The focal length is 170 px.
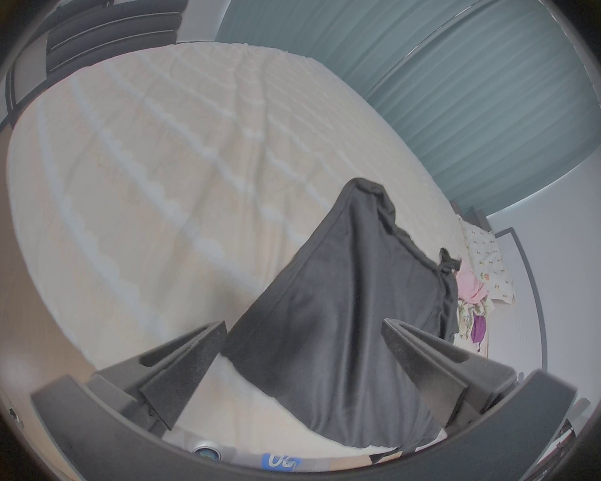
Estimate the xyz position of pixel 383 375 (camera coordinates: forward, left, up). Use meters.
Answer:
(0.178, -0.113, -0.184)

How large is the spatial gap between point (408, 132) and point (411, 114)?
16.0 centimetres

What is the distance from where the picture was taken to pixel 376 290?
0.226 m

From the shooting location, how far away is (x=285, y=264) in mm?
171

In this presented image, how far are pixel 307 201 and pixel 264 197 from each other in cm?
5.9

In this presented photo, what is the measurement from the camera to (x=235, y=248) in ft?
0.497

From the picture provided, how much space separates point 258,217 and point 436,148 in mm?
1691

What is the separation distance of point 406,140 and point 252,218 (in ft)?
5.320

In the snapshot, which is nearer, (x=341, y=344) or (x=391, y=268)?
(x=341, y=344)

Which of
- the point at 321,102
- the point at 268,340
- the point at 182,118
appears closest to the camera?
the point at 268,340

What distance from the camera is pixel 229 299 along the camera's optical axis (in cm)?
13.3

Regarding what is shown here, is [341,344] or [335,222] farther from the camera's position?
[335,222]

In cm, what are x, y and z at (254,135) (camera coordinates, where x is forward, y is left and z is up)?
(21.1, 6.5, 14.7)

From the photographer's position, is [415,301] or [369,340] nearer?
[369,340]

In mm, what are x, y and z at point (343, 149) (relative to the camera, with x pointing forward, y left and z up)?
(337, -92, 197)

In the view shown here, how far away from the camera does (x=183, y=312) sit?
0.110 meters

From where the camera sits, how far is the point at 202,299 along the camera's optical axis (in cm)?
12.2

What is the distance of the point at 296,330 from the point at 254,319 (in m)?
0.043

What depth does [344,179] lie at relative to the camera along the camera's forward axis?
11.41 inches

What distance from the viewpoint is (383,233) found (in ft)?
0.937

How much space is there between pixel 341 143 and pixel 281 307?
1.182 ft

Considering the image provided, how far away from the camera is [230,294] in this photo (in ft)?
0.443

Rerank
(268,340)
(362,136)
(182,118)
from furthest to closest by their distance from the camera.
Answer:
(362,136), (182,118), (268,340)
